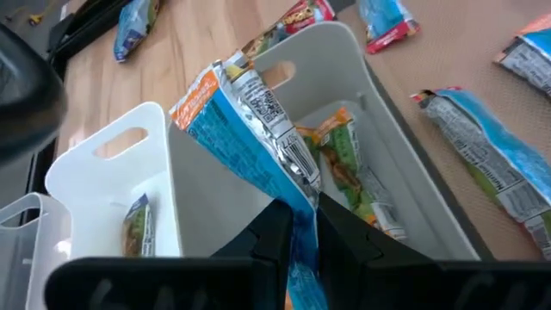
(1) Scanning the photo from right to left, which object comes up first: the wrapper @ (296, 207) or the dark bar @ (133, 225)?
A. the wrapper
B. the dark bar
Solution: A. the wrapper
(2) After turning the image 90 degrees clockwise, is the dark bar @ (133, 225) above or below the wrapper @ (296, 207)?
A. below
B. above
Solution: B. above
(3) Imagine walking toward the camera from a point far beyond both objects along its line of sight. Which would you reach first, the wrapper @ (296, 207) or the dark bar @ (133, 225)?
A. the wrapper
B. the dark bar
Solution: B. the dark bar
